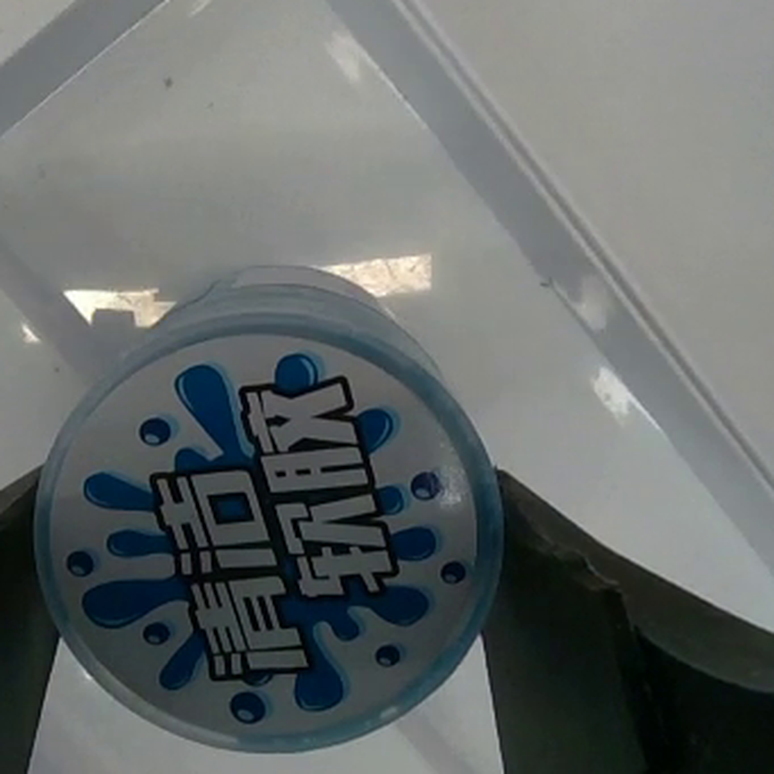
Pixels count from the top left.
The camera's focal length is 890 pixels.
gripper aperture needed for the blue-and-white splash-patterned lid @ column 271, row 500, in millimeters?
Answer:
Approximately 62 mm.
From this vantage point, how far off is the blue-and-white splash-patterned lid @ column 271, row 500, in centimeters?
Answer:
Depth: 11.9 cm.
